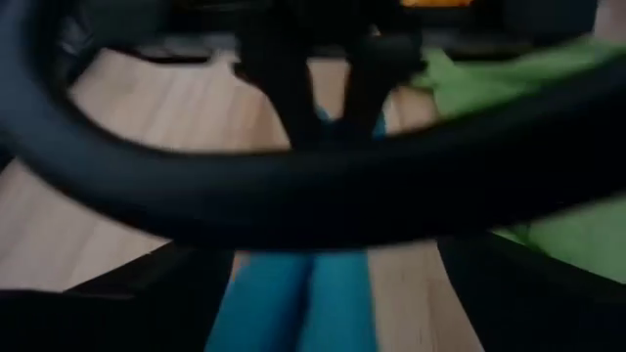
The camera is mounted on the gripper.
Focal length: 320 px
Of the two, the spot at [319, 94] and the spot at [601, 261], the one nearest the camera is the spot at [601, 261].
Of the spot at [261, 29] and the spot at [401, 106], the camera is closer to the spot at [261, 29].
A string stretched from the spot at [401, 106] to the spot at [101, 103] would measure 0.332 m.
The offset in depth of the spot at [77, 72] relative to the spot at [106, 116] is 0.056 m.
The spot at [101, 103] lies at roughly 0.358 m from the camera.
The spot at [106, 116] and the spot at [261, 29] sit about 0.307 m from each other.
